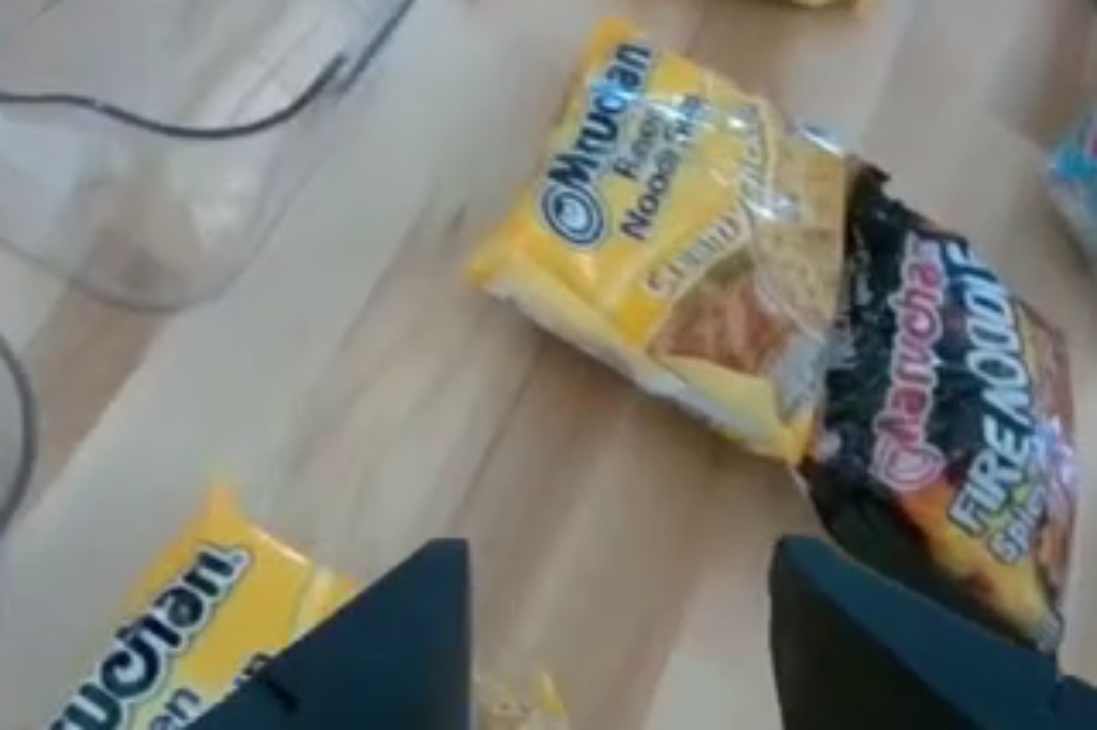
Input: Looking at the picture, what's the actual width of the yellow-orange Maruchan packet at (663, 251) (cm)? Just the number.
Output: 10.0
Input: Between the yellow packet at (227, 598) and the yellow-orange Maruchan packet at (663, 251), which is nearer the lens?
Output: yellow packet
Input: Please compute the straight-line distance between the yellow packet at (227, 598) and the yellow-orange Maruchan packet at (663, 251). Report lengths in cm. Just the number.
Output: 16.0
